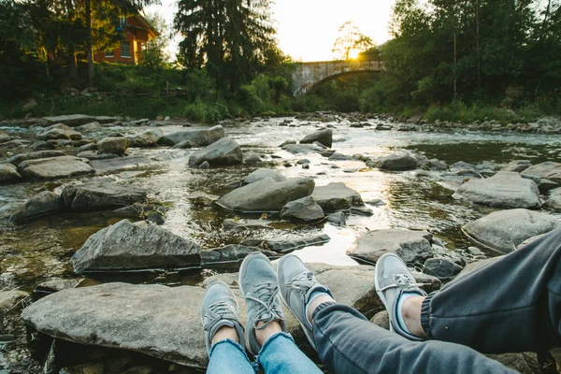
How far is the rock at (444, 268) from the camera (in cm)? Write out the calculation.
Endpoints: (425, 261), (457, 274)
Real span: about 23.9 cm
Apparent span = sqrt((457 - 425)^2 + (274 - 261)^2) = 35 px
Focal length: about 370 px
Distance from the camera = focal length * real span / apparent span = 370 * 23.9 / 35 = 252.7 cm
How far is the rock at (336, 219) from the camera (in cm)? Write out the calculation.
Endpoints: (326, 218), (346, 218)
Real span: about 21.0 cm
Apparent span = 346 - 326 = 20 px
Distance from the camera = focal length * real span / apparent span = 370 * 21.0 / 20 = 388.5 cm
